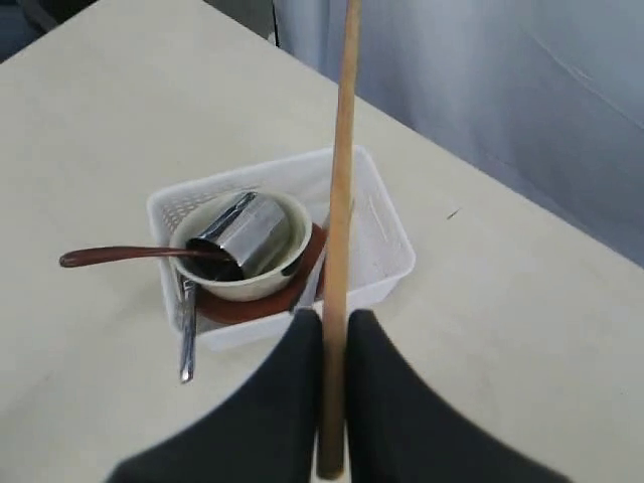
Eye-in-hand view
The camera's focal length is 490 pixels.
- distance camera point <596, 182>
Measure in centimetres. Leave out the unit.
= 84.7
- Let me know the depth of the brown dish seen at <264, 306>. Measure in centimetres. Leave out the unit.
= 44.1
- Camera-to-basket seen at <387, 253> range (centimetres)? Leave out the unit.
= 50.7
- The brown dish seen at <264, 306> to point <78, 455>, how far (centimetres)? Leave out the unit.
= 20.7
